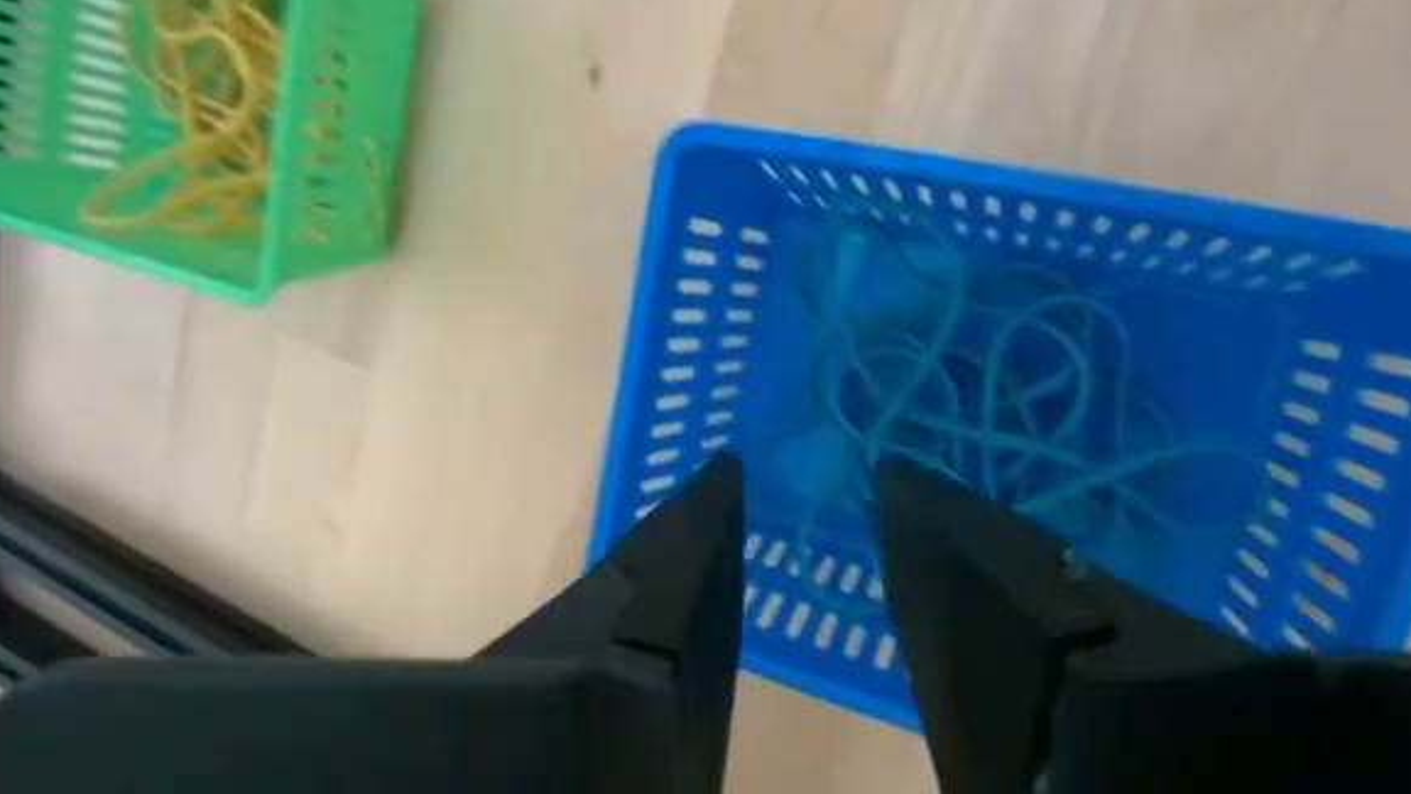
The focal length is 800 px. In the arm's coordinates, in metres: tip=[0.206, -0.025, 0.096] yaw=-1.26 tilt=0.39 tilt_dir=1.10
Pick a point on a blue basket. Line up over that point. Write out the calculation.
Blue basket: pixel (1319, 327)
Going straight down, the gripper lands at: (881, 405)
Offset right in the picture ≈ 0.093 m
Offset up in the picture ≈ 0.022 m
Picture right, in the arm's axes = (cos(yaw), sin(yaw)) = (cos(-1.26), sin(-1.26)) = (0.306, -0.952)
Picture up, in the arm's axes = (-sin(yaw), cos(yaw)) = (0.952, 0.306)
Move = offset right * picture right + offset up * picture up = 0.093 * (0.306, -0.952) + 0.022 * (0.952, 0.306) = (0.049, -0.082) m
New position = tip + move = (0.206, -0.025) + (0.049, -0.082) = (0.255, -0.107) m
Distance to move = sqrt(0.049^2 + (-0.082)^2) = 0.096 m
Lined up already (within 0.02 m)? 0.096 >= 0.02, so no
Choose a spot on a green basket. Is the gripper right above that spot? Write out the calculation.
Green basket: pixel (50, 118)
Going straight down, the gripper lands at: (881, 405)
Offset right in the picture ≈ -0.286 m
Offset up in the picture ≈ 0.091 m
Picture right, in the arm's axes = (cos(yaw), sin(yaw)) = (cos(-1.26), sin(-1.26)) = (0.306, -0.952)
Picture up, in the arm's axes = (-sin(yaw), cos(yaw)) = (0.952, 0.306)
Move = offset right * picture right + offset up * picture up = -0.286 * (0.306, -0.952) + 0.091 * (0.952, 0.306) = (-0.001, 0.300) m
New position = tip + move = (0.206, -0.025) + (-0.001, 0.300) = (0.205, 0.275) m
Distance to move = sqrt((-0.001)^2 + 0.300^2) = 0.300 m
Lined up (within 0.02 m)? 0.300 >= 0.02, so no
